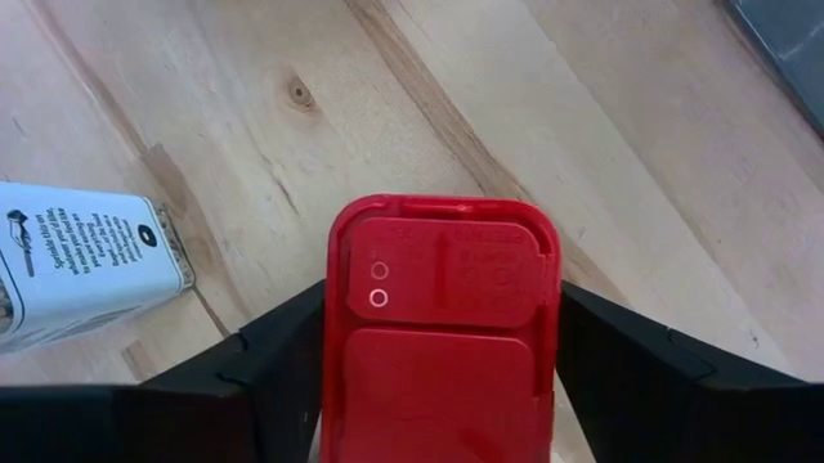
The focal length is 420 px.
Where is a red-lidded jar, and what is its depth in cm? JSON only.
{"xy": [440, 323], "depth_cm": 8.5}
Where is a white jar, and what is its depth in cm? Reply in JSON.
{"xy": [77, 275], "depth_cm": 12.1}
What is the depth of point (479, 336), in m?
0.084
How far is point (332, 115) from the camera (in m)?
0.170
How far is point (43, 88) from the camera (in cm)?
18.5
